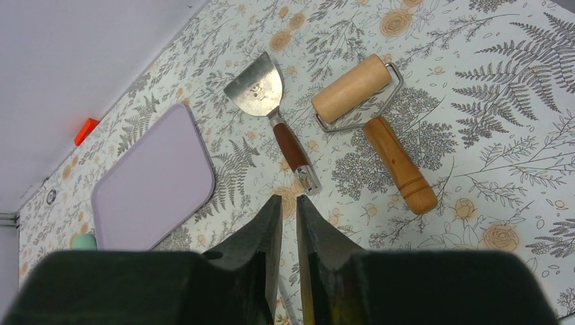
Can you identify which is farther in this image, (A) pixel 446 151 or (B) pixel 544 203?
(A) pixel 446 151

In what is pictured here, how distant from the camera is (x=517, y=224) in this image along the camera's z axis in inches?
10.53

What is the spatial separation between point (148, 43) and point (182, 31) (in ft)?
0.300

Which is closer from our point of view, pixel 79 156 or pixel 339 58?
pixel 339 58

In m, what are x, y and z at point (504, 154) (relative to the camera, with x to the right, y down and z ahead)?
(0.211, -0.011, 0.285)

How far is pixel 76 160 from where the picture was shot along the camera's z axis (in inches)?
28.54

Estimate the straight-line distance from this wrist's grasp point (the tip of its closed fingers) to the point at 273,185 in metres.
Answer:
0.263

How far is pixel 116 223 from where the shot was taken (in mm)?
568

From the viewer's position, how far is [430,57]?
13.60 inches

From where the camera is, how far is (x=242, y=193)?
17.16 inches

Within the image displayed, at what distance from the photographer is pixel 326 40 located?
1.404ft

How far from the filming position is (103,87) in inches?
27.04

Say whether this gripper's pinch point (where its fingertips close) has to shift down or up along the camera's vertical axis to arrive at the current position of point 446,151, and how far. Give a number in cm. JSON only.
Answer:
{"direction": "up", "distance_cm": 3.4}

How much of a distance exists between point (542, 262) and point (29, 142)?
38.86 inches

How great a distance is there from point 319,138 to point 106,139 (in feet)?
1.785

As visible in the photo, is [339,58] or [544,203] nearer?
[544,203]

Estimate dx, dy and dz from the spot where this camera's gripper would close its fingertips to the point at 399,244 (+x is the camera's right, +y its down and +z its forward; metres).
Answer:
(0.118, 0.066, 0.164)

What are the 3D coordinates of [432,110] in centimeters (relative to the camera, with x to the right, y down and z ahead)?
(16.1, -6.3, 33.0)

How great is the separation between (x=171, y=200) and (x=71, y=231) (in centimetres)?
33.6

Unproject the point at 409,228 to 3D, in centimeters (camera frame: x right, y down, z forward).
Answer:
(12.8, 6.7, 31.2)

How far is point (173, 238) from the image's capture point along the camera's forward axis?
0.486 metres

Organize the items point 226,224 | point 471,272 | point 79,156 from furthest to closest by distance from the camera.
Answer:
point 79,156, point 226,224, point 471,272

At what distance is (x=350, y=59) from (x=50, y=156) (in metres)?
0.816

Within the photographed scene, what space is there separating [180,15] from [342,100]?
480 millimetres

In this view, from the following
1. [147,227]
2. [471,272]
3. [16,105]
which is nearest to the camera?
[471,272]

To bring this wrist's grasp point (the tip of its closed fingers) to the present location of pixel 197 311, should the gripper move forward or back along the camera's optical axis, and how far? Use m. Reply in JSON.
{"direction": "back", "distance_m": 0.114}

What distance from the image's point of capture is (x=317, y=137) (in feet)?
1.296
